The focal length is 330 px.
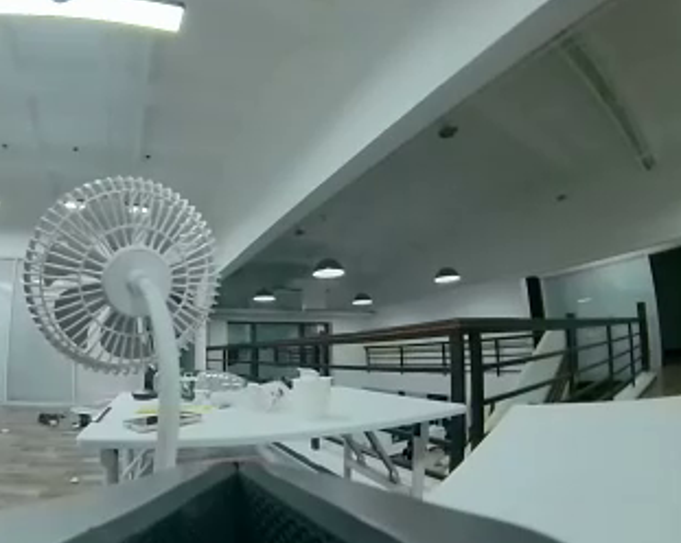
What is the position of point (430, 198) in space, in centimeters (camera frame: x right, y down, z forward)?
(137.4, -109.6, 512.3)

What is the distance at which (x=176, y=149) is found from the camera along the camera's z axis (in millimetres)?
3838

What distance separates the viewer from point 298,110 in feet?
9.290

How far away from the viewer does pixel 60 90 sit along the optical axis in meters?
2.362

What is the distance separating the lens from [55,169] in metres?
3.451

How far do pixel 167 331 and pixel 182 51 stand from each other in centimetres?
333.7

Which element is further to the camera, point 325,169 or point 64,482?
point 325,169

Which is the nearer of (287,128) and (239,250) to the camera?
(287,128)

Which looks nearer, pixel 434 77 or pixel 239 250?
pixel 434 77

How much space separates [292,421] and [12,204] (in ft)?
18.460

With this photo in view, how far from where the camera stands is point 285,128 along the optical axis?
3041mm

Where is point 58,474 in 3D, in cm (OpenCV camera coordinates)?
(-170.4, 132.6, 135.6)

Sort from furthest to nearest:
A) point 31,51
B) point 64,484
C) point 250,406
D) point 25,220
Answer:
point 25,220 > point 31,51 > point 64,484 > point 250,406

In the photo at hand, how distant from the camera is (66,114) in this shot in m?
2.697

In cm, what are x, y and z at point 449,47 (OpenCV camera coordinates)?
(60.8, -111.4, 155.4)

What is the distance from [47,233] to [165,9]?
204.4 cm

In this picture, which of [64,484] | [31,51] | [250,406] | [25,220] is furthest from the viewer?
[25,220]

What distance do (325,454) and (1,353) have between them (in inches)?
181.08

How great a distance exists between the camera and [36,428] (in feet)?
7.100

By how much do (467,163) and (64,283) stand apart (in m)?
4.801

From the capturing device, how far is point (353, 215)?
17.875ft

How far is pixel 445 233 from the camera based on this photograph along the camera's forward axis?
235.11 inches

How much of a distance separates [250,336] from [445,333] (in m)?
5.009
